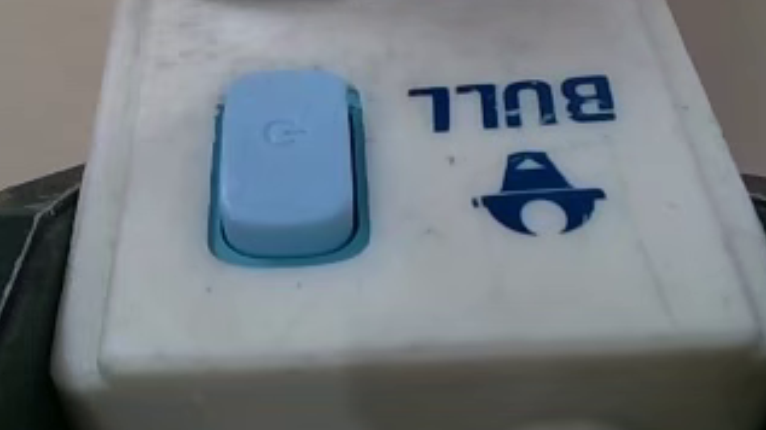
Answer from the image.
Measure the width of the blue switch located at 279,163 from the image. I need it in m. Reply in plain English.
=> Just about 0.012 m.
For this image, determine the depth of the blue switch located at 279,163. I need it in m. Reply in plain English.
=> Close to 0.076 m.
